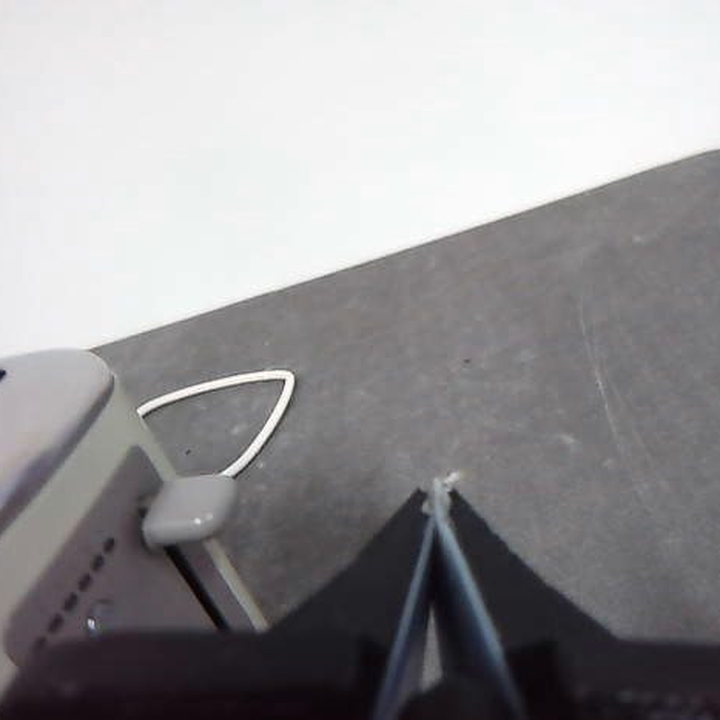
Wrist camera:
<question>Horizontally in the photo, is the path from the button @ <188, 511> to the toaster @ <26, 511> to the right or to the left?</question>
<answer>left</answer>
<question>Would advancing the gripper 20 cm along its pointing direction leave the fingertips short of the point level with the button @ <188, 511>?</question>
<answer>nope</answer>
